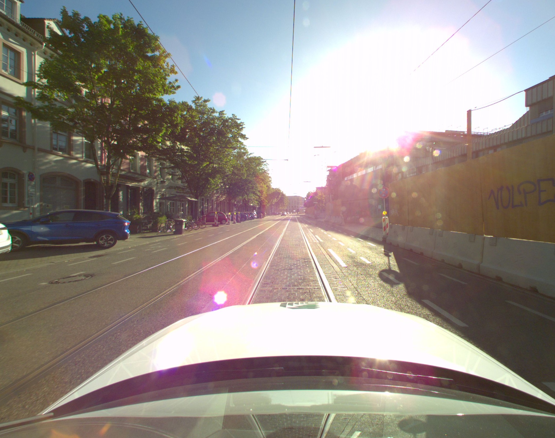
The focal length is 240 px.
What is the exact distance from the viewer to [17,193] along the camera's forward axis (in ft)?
44.4

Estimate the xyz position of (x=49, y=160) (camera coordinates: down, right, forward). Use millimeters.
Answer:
(-3412, -13230, 14903)

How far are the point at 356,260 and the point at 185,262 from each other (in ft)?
17.0

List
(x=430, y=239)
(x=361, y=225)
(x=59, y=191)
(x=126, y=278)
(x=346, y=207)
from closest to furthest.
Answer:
(x=126, y=278), (x=430, y=239), (x=59, y=191), (x=361, y=225), (x=346, y=207)

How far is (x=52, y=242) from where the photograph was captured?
33.0 ft

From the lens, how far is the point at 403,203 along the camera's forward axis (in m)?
10.2

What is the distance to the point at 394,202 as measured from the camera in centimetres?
1106

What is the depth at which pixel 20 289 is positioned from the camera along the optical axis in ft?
17.5

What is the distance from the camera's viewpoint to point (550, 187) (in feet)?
13.2

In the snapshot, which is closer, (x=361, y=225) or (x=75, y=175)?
(x=75, y=175)

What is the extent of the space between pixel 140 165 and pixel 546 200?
86.8 feet

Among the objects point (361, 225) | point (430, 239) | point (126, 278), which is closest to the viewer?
point (126, 278)

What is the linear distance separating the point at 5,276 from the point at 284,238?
32.5 ft

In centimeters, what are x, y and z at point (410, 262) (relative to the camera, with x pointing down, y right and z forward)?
(134, 412, 705)

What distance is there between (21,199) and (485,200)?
20.3 m

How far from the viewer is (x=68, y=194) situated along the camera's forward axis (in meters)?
16.5

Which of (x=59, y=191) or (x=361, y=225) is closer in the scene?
(x=59, y=191)

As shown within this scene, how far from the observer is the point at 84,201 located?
1721cm

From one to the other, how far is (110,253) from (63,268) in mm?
2568

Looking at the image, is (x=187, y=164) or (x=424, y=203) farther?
(x=187, y=164)

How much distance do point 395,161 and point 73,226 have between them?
191 feet

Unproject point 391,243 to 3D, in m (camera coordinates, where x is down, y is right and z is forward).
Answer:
(1.17, 5.66, 11.26)

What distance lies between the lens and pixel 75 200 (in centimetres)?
1678
